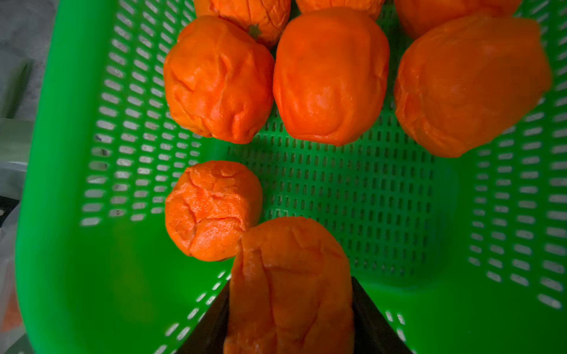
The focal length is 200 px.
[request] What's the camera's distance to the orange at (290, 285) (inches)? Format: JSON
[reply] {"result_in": 2.7}
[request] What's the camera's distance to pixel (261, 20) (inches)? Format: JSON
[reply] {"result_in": 5.2}
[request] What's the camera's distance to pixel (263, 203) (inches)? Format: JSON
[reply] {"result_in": 6.6}
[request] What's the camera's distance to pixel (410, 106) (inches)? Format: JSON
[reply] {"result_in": 4.7}
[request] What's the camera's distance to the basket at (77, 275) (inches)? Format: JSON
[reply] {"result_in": 4.1}
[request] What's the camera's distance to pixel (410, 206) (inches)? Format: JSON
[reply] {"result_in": 6.0}
